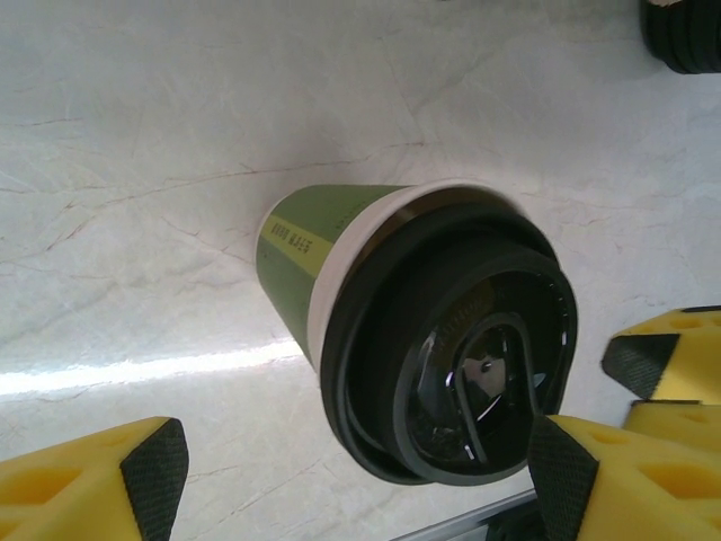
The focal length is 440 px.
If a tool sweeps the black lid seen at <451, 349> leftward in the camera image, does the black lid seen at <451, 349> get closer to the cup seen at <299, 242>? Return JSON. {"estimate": "yes"}
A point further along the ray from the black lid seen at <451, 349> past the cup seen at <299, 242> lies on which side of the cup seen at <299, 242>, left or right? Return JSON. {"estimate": "left"}
